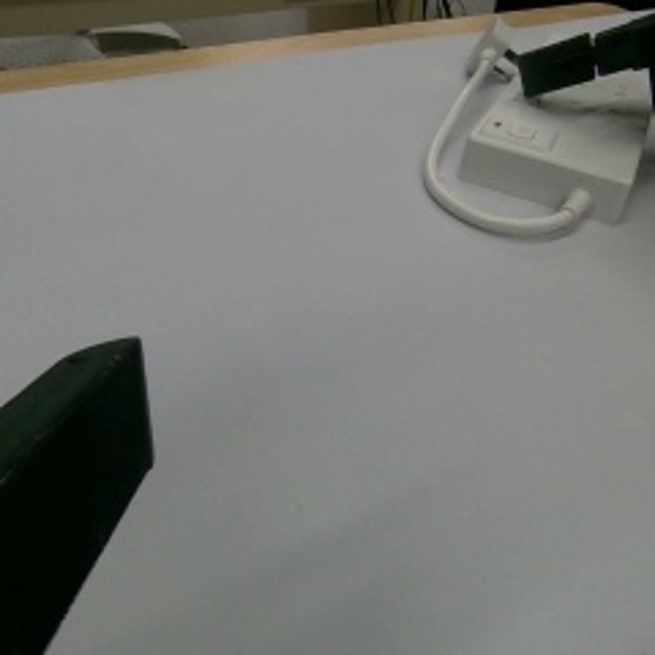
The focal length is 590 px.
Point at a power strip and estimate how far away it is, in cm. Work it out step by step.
Location: (555, 143)
Endpoints: (492, 111), (639, 152)
Apparent size = √((639 − 492)² + (152 − 111)²) = 153 px
Real size ≈ 8.2 cm
Depth = focal length × real size ÷ apparent size = 590 × 8.2 ÷ 153 = 31.6 cm
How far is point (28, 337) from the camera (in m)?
0.224
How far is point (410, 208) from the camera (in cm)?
30.5
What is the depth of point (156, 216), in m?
0.285
